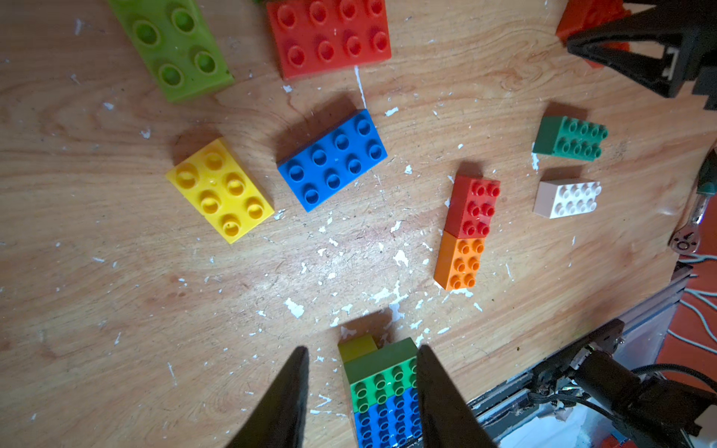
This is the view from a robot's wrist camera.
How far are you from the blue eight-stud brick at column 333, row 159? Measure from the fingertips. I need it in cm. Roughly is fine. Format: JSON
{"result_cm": 10}

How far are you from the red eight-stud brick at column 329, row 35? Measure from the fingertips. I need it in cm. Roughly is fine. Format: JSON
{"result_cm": 15}

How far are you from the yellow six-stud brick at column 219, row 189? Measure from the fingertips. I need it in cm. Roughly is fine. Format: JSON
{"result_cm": 11}

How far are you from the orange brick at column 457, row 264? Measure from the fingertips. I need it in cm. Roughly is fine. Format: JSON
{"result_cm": 15}

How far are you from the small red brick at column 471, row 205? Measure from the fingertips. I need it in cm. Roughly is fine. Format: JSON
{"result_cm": 15}

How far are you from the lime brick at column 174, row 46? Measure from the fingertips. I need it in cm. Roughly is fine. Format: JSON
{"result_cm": 15}

